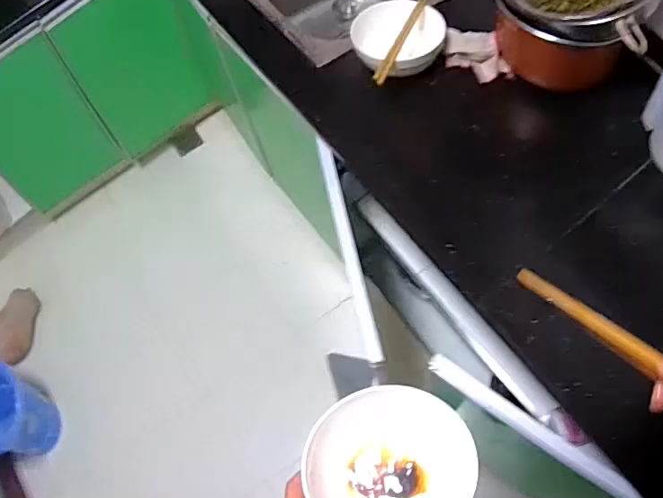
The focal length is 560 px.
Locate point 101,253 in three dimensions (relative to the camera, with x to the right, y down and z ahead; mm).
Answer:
(-749, 22, 1692)

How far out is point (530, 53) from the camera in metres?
0.798

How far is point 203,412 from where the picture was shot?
4.533 ft

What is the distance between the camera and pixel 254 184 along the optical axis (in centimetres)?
177.1

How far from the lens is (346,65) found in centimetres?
91.1

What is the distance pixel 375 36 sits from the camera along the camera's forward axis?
0.829 meters

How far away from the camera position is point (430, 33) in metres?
0.850

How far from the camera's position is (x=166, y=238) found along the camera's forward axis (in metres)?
1.716

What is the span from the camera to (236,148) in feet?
5.975

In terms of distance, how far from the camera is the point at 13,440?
1.226 m
